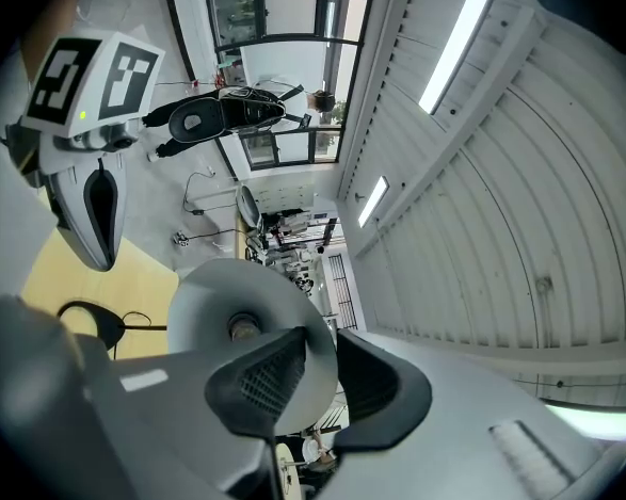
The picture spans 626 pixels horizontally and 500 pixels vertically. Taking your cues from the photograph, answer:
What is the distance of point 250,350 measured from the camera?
65 mm

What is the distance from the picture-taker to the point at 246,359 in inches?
2.32

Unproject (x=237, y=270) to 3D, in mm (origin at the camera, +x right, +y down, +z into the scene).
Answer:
(-56, 15, 114)

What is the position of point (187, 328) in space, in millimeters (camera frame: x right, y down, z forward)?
(-108, 67, 112)

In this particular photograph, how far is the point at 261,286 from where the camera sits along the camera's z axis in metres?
0.114

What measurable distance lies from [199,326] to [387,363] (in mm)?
141

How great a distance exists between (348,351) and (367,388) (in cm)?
2.4

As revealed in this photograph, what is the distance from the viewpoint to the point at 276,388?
0.074 m

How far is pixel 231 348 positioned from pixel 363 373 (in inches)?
2.66

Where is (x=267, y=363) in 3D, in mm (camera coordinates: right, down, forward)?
(-22, 52, 66)

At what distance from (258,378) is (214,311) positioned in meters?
0.082

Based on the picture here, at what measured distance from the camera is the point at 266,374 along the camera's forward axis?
0.066 metres

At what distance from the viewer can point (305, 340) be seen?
10.1 centimetres

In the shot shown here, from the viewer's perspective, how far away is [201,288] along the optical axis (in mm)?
115

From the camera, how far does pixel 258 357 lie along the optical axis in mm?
63

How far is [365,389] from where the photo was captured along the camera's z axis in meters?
0.068
